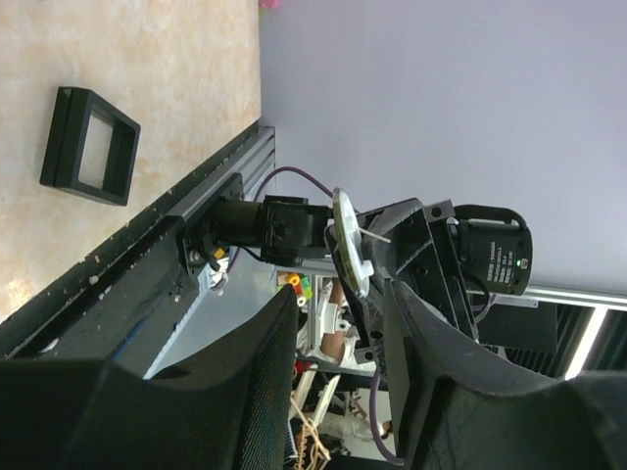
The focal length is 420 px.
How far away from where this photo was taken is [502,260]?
1.007ft

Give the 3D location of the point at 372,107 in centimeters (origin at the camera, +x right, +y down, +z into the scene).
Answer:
(11.0, -23.6, 77.5)

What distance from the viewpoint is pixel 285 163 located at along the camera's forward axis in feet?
2.837

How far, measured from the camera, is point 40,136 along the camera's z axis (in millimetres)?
286

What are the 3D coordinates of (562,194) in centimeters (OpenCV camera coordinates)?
(48.2, -7.9, 78.1)

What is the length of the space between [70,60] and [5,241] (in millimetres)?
130

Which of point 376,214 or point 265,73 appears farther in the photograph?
point 265,73

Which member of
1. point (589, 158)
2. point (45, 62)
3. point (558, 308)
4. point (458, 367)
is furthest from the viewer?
point (558, 308)

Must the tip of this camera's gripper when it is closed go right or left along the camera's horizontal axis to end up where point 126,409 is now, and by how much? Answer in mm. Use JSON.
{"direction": "left", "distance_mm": 26}

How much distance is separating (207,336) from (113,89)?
35.9cm

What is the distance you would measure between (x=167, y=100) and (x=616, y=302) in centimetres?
93.4

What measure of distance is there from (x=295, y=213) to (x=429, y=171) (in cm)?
39.6

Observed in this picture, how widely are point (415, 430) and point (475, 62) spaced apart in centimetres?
75.4

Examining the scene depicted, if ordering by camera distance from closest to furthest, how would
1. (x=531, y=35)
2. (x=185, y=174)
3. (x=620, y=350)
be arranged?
1. (x=185, y=174)
2. (x=531, y=35)
3. (x=620, y=350)

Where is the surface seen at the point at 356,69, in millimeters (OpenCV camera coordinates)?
(77, -296, 750)

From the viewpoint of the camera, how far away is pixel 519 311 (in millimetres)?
1008

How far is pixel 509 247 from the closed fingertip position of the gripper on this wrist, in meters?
0.209

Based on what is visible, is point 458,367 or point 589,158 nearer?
point 458,367

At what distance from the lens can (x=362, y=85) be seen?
0.761 m

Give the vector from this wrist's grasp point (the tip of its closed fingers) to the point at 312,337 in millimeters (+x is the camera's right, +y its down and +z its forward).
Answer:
(-14, 356, 1410)

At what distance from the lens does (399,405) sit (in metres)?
0.101

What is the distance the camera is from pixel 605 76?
2.209 ft

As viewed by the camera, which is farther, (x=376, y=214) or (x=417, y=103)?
(x=417, y=103)

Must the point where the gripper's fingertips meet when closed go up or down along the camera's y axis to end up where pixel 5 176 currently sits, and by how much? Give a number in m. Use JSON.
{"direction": "up", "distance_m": 0.054}

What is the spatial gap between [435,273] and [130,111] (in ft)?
0.974

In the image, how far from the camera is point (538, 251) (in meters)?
0.841

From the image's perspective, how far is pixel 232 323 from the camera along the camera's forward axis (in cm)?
70.7
